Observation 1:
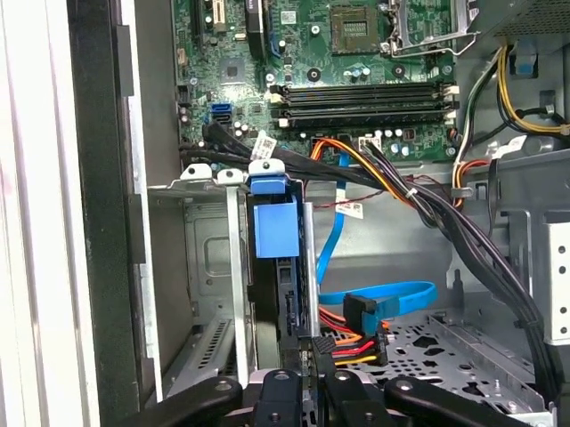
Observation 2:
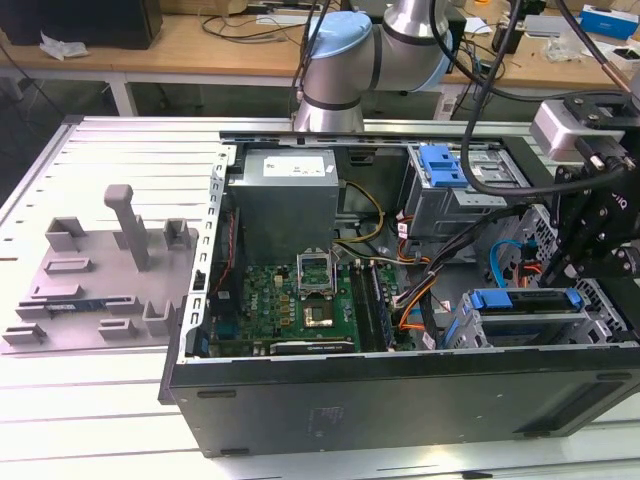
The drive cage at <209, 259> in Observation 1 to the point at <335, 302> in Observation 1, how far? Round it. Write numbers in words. fourteen centimetres
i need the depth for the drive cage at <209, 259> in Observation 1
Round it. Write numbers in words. thirty-two centimetres
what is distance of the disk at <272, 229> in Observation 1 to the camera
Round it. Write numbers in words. seventeen centimetres
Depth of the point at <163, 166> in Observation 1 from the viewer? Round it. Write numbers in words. twenty-four centimetres
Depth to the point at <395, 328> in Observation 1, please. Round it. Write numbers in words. thirty-two centimetres
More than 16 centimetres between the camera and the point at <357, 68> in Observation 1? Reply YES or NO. YES
